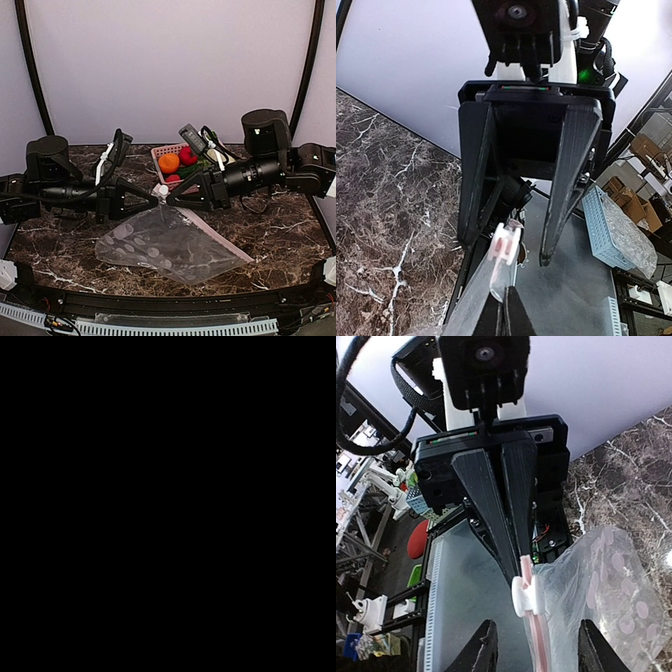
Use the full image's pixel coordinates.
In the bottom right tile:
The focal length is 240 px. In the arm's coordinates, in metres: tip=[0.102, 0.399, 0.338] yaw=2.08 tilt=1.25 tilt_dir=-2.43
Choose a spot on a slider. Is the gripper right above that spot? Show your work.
Slider: at (528, 593)
Spot straight below the gripper: (538, 630)
Error right in the picture ≈ 0.000 m
Error up in the picture ≈ 0.015 m
Picture right, in the arm's axes = (cos(yaw), sin(yaw)) = (cos(2.08), sin(2.08)) = (-0.487, 0.873)
Picture up, in the arm's axes = (-sin(yaw), cos(yaw)) = (-0.873, -0.487)
Move = error right × picture right + error up × picture up = 0.000 × (-0.487, 0.873) + 0.015 × (-0.873, -0.487) = (-0.013, -0.007) m
Target = tip + move = (0.102, 0.399) + (-0.013, -0.007) = (0.089, 0.392) m
Distance to move = √((-0.013)² + (-0.007)²) = 0.015 m
Lined up (within 0.02 m)? 0.015 < 0.02, so yes
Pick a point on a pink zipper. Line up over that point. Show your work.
Pink zipper: at (538, 635)
Spot straight below the gripper: (538, 630)
Error right in the picture ≈ 0.000 m
Error up in the picture ≈ -0.001 m
Picture right, in the arm's axes = (cos(yaw), sin(yaw)) = (cos(2.08), sin(2.08)) = (-0.487, 0.873)
Picture up, in the arm's axes = (-sin(yaw), cos(yaw)) = (-0.873, -0.487)
Move = error right × picture right + error up × picture up = 0.000 × (-0.487, 0.873) + (-0.001) × (-0.873, -0.487) = (0.001, 0.000) m
Target = tip + move = (0.102, 0.399) + (0.001, 0.000) = (0.103, 0.399) m
Distance to move = √(0.001² + 0.000²) = 0.001 m
Lined up before moving (within 0.02 m)? 0.001 < 0.02, so yes
